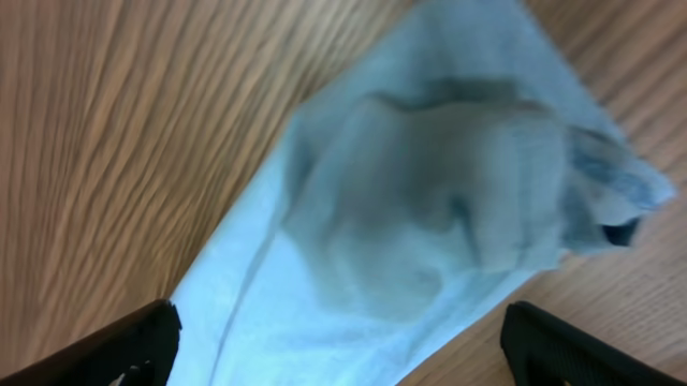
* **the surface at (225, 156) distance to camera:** 17.5 cm
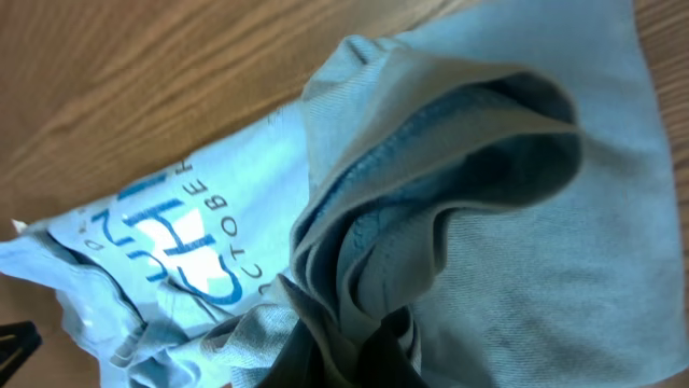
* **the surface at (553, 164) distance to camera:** 14.7 cm
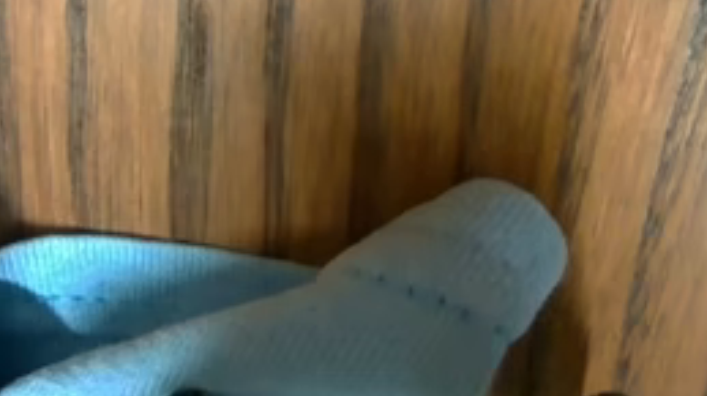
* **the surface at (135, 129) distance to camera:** 9.7 cm
